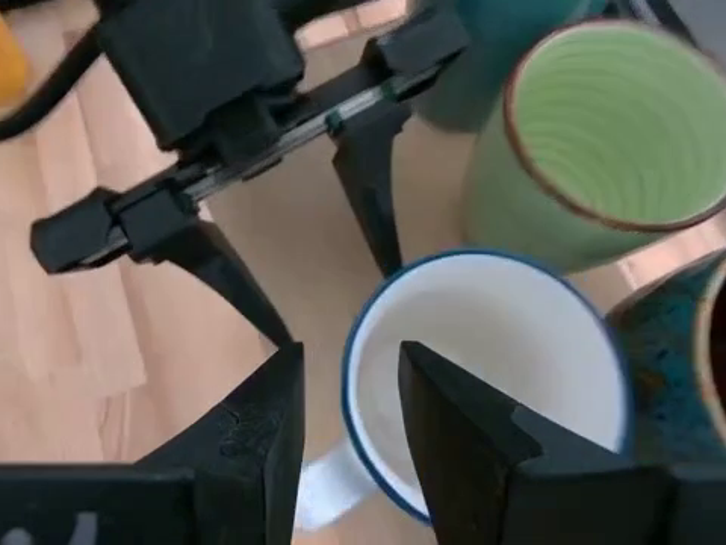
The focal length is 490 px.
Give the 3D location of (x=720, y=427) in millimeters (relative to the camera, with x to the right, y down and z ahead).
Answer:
(98, 43, 145)

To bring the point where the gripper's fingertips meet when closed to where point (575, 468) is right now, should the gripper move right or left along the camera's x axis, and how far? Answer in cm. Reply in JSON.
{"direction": "right", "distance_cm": 2.5}

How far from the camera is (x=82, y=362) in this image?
37.3 cm

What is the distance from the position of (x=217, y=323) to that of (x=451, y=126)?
235 millimetres

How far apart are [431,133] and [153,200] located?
6.98 inches

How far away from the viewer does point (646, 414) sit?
6.76 inches

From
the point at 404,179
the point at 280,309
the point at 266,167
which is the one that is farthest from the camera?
the point at 404,179

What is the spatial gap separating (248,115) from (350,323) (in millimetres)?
123

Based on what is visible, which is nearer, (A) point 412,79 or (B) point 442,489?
(B) point 442,489

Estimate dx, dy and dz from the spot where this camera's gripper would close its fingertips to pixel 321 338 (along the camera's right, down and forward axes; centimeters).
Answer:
(-2.1, 1.4, 14.3)

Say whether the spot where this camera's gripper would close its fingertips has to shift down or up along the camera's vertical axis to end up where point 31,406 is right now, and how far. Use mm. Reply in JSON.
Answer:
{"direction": "down", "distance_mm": 86}

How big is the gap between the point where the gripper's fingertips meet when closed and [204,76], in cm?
9.7

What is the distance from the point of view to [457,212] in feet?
0.925

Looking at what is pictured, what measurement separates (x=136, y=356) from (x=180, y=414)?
5.9 centimetres

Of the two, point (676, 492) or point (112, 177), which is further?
point (112, 177)

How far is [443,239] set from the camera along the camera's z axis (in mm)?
276

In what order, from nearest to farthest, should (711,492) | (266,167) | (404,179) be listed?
(711,492) → (266,167) → (404,179)

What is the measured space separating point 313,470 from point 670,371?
15.2cm

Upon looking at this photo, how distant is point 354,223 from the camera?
0.273 m

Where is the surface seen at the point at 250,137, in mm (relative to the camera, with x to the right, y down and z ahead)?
(-41, -49, 177)

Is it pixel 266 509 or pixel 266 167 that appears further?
pixel 266 167

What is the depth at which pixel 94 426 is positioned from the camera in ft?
1.182

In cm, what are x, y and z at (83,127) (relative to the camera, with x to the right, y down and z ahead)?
(-26.0, -13.5, 43.5)

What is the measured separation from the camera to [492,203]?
206 millimetres

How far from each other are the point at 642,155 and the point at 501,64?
73 mm

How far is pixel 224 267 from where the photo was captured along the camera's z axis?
0.620ft

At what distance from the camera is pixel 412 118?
298 millimetres
